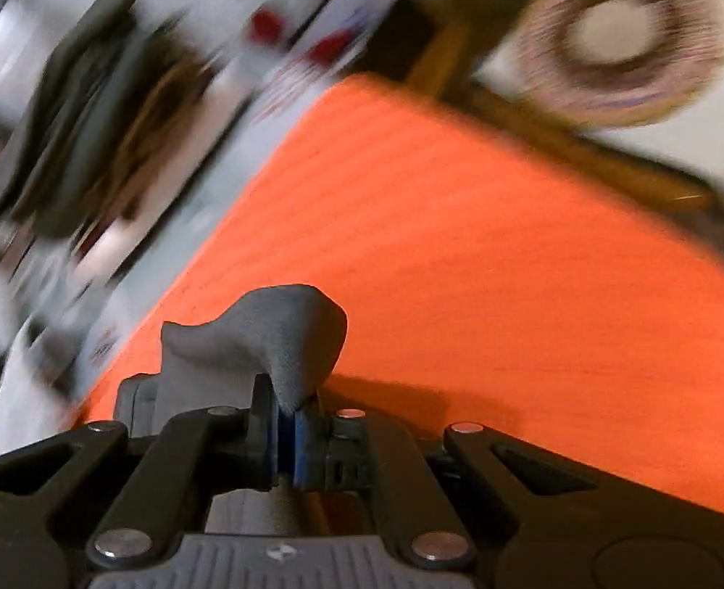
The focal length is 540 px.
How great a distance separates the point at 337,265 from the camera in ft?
1.130

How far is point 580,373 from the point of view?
0.723 ft

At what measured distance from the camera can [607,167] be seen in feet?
2.076

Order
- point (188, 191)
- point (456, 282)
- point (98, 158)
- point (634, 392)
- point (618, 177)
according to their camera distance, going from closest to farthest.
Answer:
point (634, 392)
point (456, 282)
point (98, 158)
point (188, 191)
point (618, 177)

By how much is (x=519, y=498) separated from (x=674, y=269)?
189 millimetres

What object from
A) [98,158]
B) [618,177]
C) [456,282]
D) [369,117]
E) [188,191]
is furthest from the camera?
[618,177]

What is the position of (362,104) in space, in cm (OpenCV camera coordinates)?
(0.3, -14.4, 39.5)

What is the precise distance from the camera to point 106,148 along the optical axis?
45.3cm

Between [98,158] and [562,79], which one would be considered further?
[562,79]

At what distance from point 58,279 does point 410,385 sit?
0.647m

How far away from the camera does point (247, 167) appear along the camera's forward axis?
470 millimetres

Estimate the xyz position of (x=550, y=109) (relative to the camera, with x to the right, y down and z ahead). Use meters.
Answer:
(0.272, -0.252, 0.699)

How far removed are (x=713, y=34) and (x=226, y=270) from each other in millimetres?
684

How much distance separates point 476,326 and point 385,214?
0.347 ft

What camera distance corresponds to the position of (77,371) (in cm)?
54.3

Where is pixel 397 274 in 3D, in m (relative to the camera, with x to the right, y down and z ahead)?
(0.020, -0.011, 0.309)

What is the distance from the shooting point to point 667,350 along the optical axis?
0.656 ft

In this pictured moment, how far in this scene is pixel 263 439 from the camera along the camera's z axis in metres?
0.095

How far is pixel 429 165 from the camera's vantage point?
32.7cm

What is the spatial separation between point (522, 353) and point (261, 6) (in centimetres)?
104.9

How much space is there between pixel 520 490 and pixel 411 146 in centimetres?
29.9

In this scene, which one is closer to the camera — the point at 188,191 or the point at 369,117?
the point at 369,117
